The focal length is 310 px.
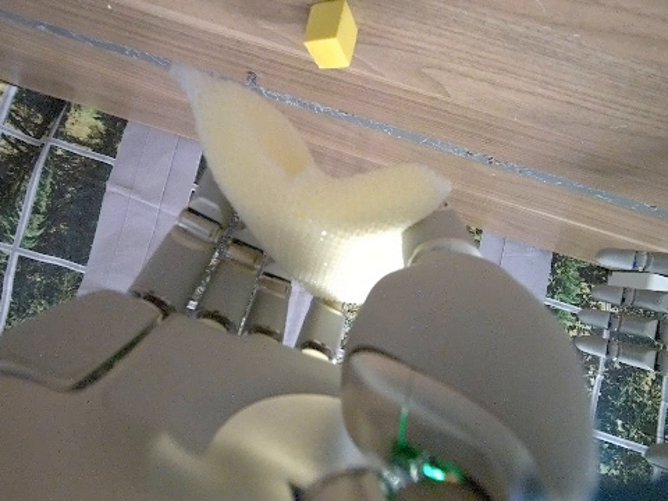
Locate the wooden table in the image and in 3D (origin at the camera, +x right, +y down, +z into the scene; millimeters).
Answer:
(525,96), at (139, -104, 243)

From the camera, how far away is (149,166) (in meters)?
0.56

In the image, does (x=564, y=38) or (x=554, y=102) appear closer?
(x=564, y=38)

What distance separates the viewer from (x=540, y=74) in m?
0.22

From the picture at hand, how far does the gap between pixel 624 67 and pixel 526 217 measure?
316 mm

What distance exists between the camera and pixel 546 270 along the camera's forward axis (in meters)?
0.63

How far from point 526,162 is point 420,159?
0.11 meters

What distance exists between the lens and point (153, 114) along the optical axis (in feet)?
1.60

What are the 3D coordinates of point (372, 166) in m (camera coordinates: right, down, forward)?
(0.053, -0.112, 0.457)

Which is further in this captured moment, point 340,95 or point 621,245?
point 621,245

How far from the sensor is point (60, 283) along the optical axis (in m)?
0.53

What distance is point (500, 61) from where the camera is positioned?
217 mm

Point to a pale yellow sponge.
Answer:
(302, 188)

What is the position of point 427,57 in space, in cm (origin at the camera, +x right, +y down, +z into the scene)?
(6.5, -12.5, 22.8)

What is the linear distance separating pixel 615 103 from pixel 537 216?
0.27 m

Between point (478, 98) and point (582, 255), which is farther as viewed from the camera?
point (582, 255)

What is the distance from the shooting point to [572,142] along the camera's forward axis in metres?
0.28

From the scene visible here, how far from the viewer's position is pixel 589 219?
0.43 metres

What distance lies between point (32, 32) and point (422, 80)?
43.9 cm
